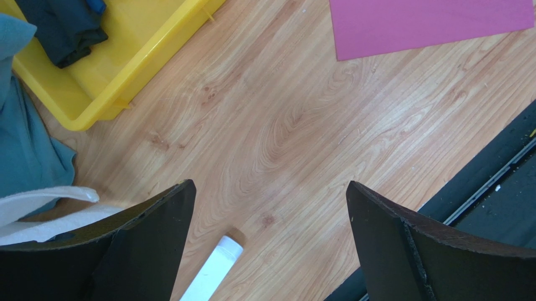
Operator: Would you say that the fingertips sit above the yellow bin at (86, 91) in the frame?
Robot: Nope.
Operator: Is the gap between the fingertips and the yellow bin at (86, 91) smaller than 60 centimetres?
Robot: Yep.
